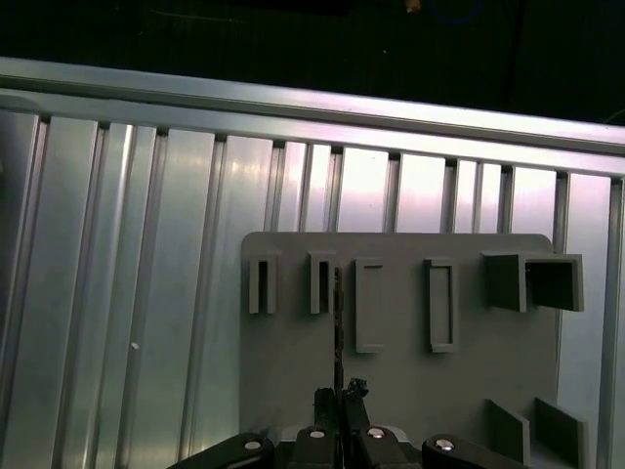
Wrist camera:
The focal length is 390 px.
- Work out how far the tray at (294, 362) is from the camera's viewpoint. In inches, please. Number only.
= 10
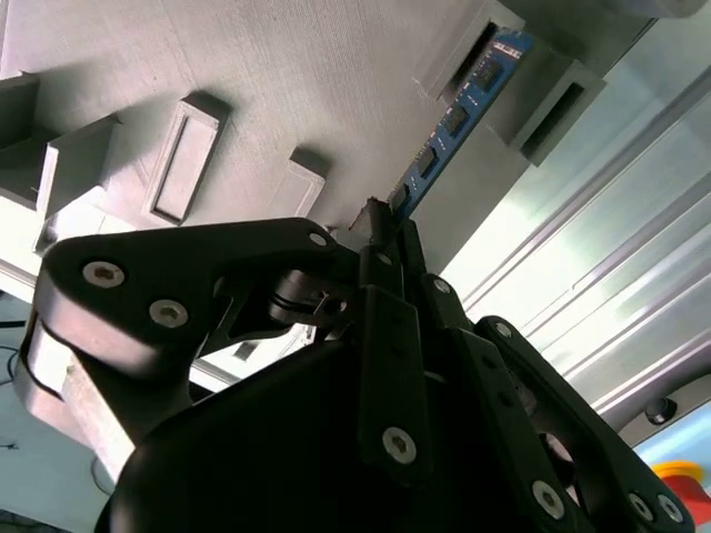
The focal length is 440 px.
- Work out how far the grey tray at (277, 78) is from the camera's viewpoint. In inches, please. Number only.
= 7
